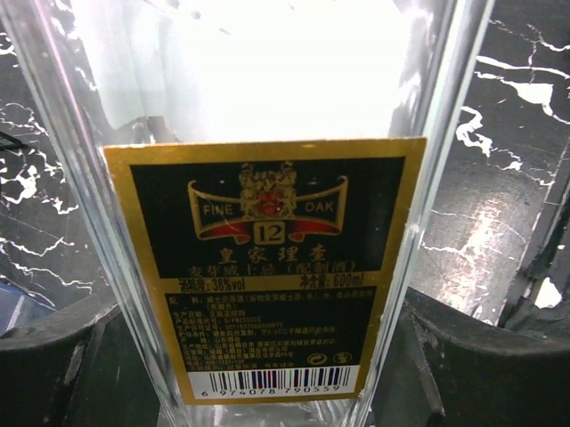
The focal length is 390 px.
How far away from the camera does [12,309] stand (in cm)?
17.8

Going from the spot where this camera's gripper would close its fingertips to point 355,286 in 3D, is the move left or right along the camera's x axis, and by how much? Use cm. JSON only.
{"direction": "right", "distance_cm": 1.9}

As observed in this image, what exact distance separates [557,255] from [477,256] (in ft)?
0.130

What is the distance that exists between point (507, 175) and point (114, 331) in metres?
0.219

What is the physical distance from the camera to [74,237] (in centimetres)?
26.0

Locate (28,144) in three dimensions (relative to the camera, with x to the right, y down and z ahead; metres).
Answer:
(-0.195, -0.052, 0.284)

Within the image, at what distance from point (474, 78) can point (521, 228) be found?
9.2 centimetres

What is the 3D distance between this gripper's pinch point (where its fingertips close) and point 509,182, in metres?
0.154

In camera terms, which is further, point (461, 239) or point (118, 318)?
point (461, 239)

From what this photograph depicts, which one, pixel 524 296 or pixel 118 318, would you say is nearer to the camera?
pixel 118 318

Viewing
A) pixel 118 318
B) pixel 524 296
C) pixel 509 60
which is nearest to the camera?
pixel 118 318

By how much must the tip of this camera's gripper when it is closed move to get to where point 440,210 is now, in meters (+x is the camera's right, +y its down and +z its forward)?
(0.096, -0.021, 0.072)

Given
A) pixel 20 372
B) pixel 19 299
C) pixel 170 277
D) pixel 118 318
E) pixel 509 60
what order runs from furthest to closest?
pixel 509 60
pixel 19 299
pixel 118 318
pixel 170 277
pixel 20 372

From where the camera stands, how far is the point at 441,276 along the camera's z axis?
8.42 inches

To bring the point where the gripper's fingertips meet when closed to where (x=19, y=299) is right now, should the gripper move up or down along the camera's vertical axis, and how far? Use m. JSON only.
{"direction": "down", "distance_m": 0.022}

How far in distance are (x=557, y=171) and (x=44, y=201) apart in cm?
32.9

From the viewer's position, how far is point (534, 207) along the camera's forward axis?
21.3 centimetres

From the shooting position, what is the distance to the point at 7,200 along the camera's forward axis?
0.908ft

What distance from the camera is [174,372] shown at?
7.7 cm

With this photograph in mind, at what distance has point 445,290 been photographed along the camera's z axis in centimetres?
21.2

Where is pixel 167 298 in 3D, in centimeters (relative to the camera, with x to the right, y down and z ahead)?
(-1.9, 1.4, 6.3)

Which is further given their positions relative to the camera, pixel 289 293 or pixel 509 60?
pixel 509 60

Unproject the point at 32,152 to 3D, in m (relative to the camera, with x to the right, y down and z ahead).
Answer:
(-0.190, -0.046, 0.282)

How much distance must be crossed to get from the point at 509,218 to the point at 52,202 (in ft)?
0.970

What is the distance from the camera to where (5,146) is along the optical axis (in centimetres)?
28.4

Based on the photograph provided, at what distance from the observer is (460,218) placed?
219 millimetres
